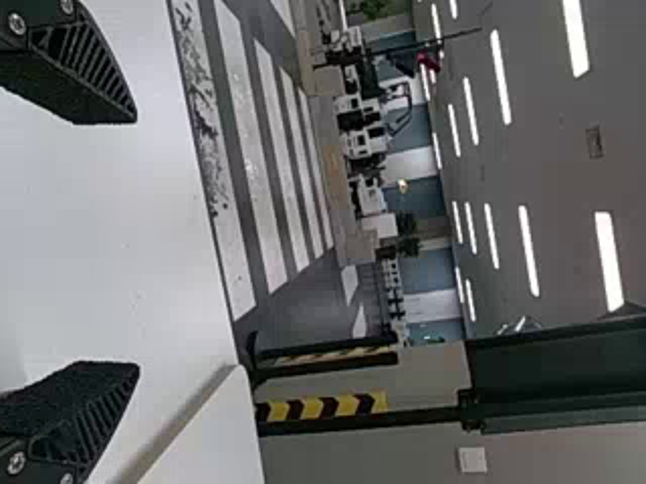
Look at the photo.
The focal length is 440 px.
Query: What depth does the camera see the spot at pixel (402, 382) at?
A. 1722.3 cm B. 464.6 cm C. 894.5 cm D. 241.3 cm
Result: D. 241.3 cm
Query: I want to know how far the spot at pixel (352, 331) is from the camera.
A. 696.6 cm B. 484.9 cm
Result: A. 696.6 cm
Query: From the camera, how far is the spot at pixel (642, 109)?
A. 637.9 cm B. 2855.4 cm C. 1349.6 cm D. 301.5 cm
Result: D. 301.5 cm
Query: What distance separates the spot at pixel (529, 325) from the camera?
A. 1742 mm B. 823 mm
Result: A. 1742 mm
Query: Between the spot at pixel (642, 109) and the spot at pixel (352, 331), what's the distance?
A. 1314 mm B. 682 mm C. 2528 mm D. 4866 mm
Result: D. 4866 mm
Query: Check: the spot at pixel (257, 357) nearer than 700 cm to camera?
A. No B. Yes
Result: B. Yes
